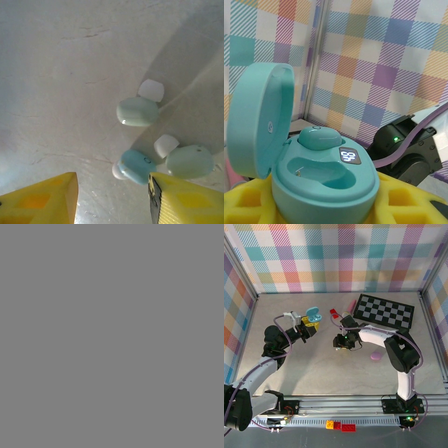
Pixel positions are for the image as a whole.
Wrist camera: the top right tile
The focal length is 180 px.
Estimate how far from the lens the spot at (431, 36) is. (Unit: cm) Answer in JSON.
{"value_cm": 67.9}
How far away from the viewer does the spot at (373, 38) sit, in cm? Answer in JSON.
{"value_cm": 76.5}
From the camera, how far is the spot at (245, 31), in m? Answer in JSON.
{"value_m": 0.533}
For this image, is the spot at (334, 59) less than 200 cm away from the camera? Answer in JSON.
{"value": true}
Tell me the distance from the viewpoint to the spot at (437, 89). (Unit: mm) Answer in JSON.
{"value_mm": 705}
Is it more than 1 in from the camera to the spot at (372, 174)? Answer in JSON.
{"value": true}
